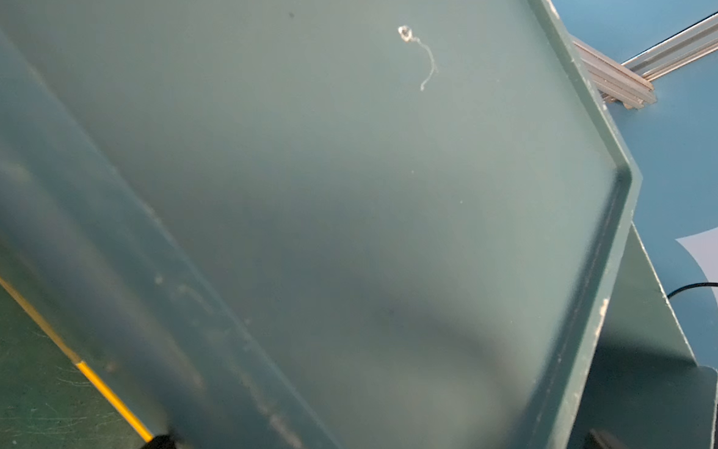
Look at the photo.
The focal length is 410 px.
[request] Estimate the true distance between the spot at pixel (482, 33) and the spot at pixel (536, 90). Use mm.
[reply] 32 mm
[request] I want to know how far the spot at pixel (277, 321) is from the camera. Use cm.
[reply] 8.3 cm
